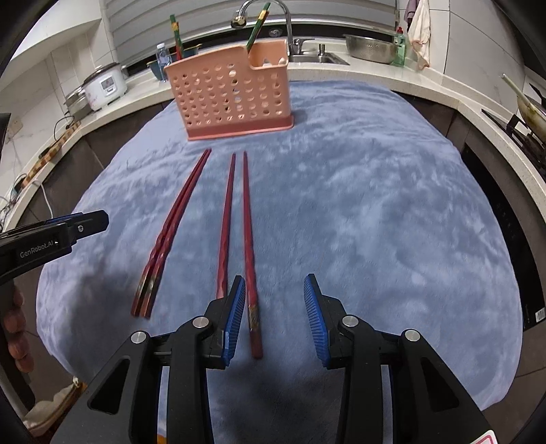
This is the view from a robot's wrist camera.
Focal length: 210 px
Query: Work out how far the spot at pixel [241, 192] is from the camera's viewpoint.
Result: From the viewpoint of this photo, the spot at pixel [241, 192] is 0.224 m away.
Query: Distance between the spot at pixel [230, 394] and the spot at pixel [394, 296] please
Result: Between the spot at pixel [230, 394] and the spot at pixel [394, 296], the distance is 0.142 m.
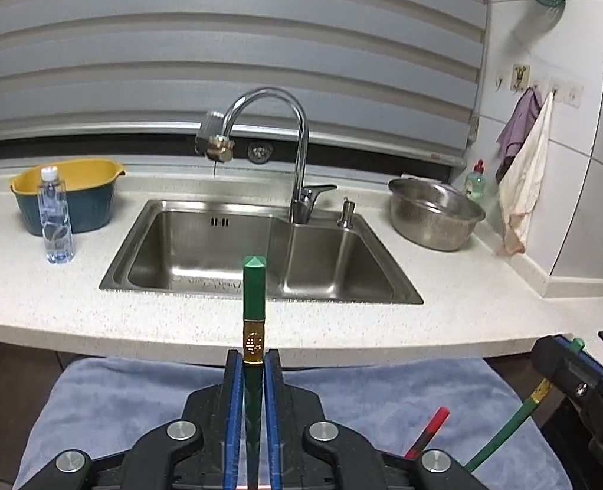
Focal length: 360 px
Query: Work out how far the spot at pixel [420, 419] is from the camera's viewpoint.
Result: From the viewpoint of this photo, the spot at pixel [420, 419] is 0.448 m away.
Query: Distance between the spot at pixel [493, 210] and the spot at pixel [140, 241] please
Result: Between the spot at pixel [493, 210] and the spot at pixel [140, 241], the distance is 0.943 m.
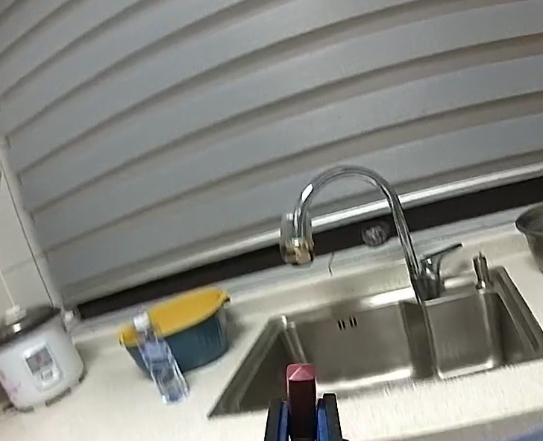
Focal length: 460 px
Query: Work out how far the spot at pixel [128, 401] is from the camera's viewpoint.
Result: From the viewpoint of this photo, the spot at pixel [128, 401] is 0.918 m away.
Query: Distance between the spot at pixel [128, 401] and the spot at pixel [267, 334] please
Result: Between the spot at pixel [128, 401] and the spot at pixel [267, 334], the distance is 0.355 m.
